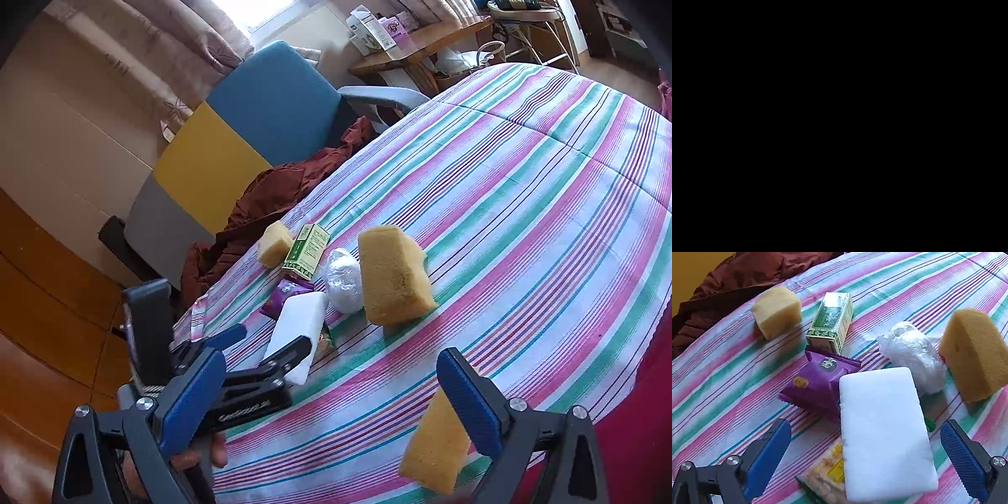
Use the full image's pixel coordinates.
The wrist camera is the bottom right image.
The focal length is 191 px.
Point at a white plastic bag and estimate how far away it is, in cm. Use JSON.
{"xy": [913, 353], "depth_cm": 15.8}
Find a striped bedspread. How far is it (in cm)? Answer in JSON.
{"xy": [974, 279], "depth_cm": 28.3}
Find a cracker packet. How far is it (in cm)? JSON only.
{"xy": [826, 483], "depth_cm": 11.7}
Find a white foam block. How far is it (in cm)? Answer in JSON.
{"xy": [885, 440], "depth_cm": 11.6}
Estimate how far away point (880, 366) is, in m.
0.19
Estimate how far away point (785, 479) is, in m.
0.13
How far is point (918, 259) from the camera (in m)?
0.31
